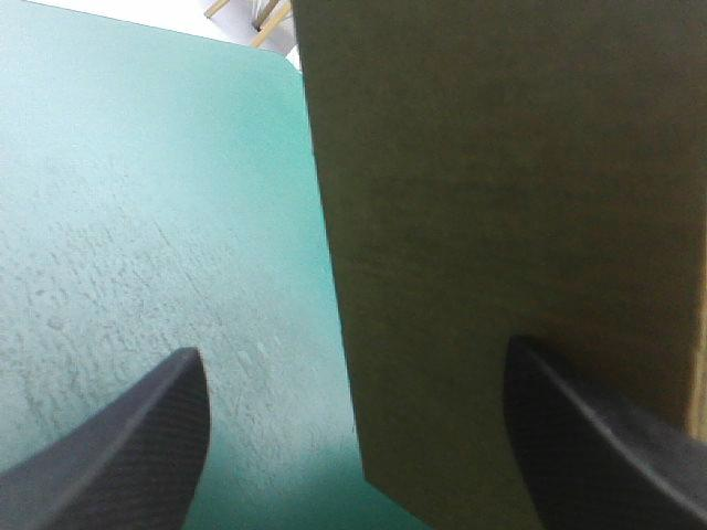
Measured in 3D, the distance from point x=244, y=434 to point x=85, y=318 is 130 millimetres.
The Euclidean distance from point x=94, y=498 to point x=136, y=286 measures 348 millimetres.
From the viewpoint of this photo, point x=244, y=434 is 373 millimetres away.
Point x=94, y=498 appears at a camera distance of 71 millimetres.
Point x=70, y=303 lies at a distance from point x=340, y=427 of about 218 millimetres.
The depth at point x=70, y=303 is 356 millimetres.
From where the picture was taken, point x=340, y=427 is about 432 millimetres away.
The distance between the lens and point x=136, y=286 is 397 millimetres.
